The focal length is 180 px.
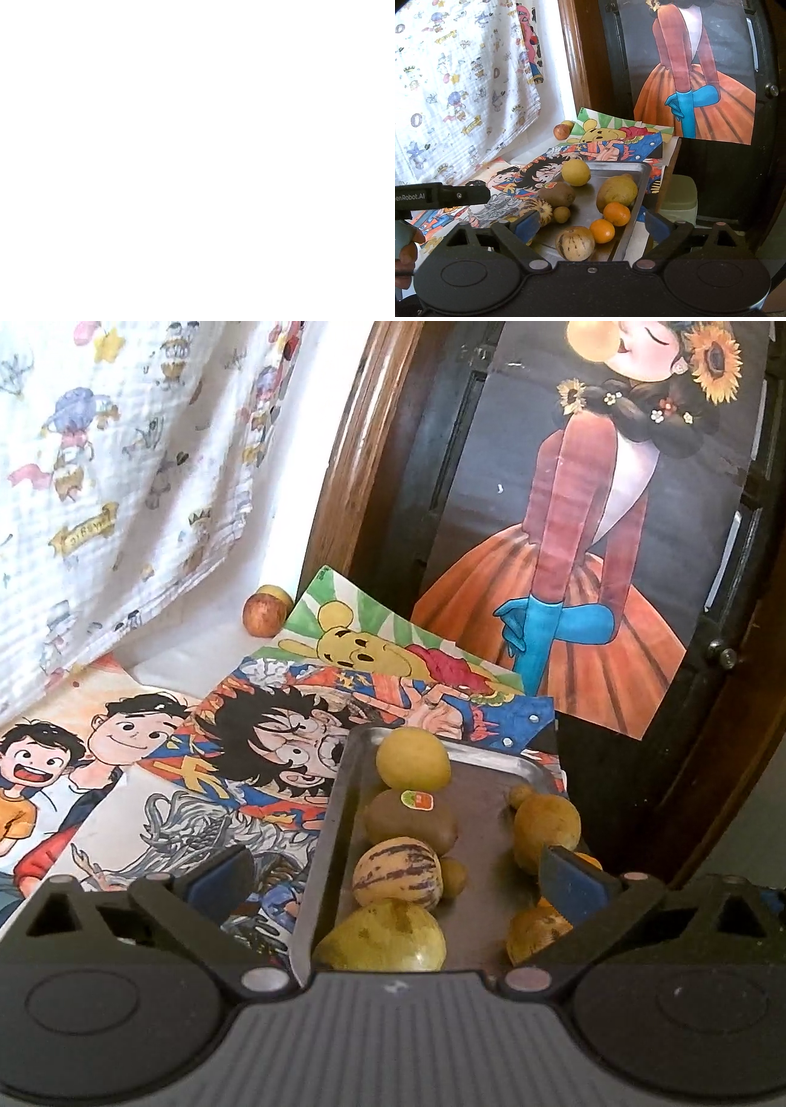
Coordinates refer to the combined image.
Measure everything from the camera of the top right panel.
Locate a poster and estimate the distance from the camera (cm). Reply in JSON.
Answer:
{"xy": [700, 85], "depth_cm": 62.3}

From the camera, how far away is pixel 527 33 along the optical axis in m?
0.522

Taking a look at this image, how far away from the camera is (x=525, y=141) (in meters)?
0.636

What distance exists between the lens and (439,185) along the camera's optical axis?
0.383 ft

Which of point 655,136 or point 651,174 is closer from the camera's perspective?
point 651,174

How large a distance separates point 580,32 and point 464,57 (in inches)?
17.91

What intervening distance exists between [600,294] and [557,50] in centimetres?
82.1

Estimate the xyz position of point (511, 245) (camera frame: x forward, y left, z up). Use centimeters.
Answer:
(6.5, 3.3, -3.2)

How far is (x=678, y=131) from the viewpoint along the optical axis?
2.561 ft

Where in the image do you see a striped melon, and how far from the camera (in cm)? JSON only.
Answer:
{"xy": [544, 209], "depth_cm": 27.0}

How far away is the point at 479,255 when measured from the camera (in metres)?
0.053

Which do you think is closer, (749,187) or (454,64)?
(454,64)

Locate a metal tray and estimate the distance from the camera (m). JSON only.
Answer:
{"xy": [590, 202], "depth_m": 0.325}

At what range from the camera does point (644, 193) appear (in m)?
0.316

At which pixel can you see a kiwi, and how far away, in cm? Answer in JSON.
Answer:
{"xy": [557, 193], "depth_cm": 29.5}

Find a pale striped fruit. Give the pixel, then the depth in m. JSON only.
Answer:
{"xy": [575, 243], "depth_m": 0.194}

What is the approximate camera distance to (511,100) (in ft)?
1.723

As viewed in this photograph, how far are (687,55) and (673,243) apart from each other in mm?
816

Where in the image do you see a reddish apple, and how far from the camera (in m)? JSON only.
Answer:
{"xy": [562, 131], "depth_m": 0.676}

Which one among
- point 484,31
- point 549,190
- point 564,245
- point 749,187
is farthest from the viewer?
point 749,187

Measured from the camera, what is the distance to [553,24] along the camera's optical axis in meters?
0.586

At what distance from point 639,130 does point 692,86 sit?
1.112 feet

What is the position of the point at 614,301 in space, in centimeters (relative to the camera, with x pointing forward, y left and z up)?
(4.0, -0.6, -3.7)
